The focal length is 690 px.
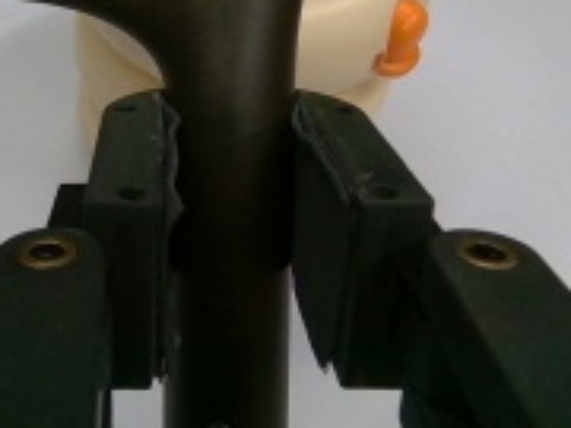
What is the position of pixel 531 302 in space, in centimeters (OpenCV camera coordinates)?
(2.3, 0.8, 7.0)

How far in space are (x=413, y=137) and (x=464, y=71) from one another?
0.050 meters

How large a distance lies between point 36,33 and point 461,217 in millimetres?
184

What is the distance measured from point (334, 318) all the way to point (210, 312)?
0.067 ft

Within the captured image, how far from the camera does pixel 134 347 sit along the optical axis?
0.261ft

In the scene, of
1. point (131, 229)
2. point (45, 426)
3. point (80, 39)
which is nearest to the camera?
point (45, 426)

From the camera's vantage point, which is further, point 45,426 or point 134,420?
point 134,420

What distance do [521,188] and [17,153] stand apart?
190 mm

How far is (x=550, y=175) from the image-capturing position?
28.4 cm

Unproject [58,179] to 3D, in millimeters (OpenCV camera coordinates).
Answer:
(-81, -12, 237)

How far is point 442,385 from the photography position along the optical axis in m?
0.076

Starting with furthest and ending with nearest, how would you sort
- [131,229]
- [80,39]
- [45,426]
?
[80,39] > [131,229] > [45,426]

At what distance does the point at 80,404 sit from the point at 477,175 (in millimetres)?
242

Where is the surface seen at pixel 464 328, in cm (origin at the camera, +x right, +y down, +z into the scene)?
(1.6, 1.0, 6.8)

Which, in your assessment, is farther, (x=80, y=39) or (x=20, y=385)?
(x=80, y=39)

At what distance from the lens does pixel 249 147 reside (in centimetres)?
9.8

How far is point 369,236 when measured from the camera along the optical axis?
8.0 centimetres

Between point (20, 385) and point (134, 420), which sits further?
point (134, 420)

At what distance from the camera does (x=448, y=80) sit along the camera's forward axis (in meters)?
0.304

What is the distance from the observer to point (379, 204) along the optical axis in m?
0.079

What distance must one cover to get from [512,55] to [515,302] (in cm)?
27.5

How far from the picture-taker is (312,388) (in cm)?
21.7

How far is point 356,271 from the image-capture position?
0.268 ft
